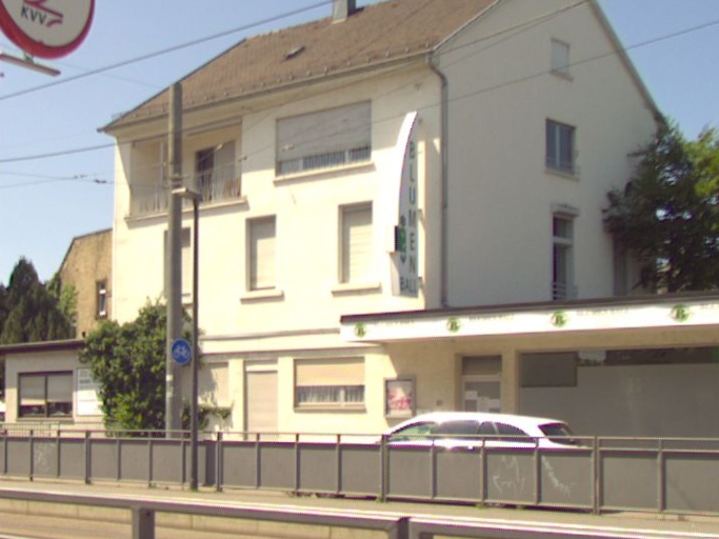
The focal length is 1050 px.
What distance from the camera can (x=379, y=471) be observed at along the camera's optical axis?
1472 centimetres

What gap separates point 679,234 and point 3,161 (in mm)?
31093

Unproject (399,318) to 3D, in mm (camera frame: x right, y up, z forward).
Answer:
(860, -1108, 24652)

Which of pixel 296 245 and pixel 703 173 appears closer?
pixel 296 245

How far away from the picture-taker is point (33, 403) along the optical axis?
33518mm

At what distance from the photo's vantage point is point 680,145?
33876 mm

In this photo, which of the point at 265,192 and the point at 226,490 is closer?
the point at 226,490

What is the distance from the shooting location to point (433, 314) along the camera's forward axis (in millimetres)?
24311

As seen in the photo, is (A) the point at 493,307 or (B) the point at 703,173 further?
(B) the point at 703,173

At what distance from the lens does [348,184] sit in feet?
92.9

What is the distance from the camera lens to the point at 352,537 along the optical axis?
11.7 metres

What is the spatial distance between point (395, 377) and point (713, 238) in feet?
33.1

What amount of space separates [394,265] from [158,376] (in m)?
8.42

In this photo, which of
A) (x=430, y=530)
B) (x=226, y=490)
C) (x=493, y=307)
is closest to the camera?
(x=430, y=530)

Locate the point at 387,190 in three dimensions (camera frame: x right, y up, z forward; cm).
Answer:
(62, 195, 2778)

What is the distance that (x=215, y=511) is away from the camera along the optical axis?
12604mm

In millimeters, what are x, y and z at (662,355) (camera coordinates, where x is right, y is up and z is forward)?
(7715, -2266, 29501)

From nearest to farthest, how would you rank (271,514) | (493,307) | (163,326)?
(271,514) → (493,307) → (163,326)

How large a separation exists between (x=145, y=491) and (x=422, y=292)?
1177 cm

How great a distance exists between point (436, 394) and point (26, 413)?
14842 millimetres

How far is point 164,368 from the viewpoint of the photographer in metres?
30.2

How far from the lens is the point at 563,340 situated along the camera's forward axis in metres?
25.1

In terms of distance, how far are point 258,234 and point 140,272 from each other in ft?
14.1
